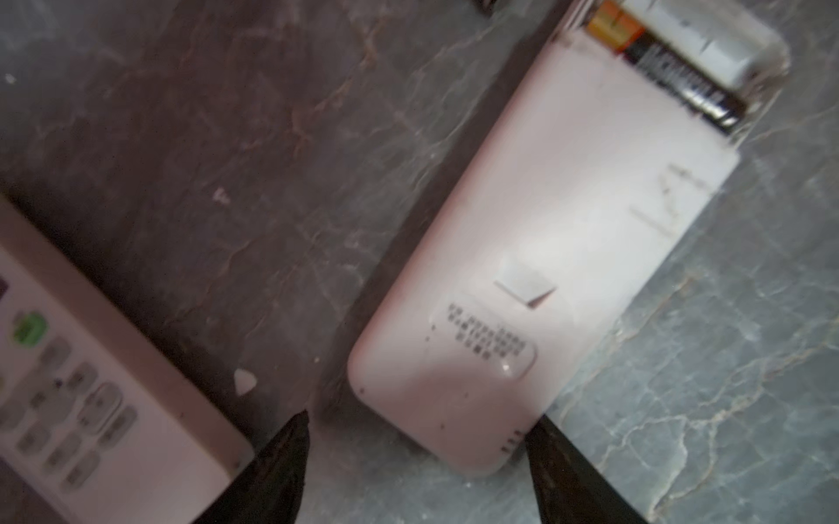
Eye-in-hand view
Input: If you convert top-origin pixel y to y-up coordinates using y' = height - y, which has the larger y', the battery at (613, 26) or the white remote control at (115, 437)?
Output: The battery
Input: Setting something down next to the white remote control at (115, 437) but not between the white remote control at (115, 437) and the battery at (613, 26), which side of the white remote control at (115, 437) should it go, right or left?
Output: Left
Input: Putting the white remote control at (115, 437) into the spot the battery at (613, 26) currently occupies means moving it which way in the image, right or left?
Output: Right
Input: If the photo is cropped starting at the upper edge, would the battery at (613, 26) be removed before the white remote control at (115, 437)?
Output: Yes
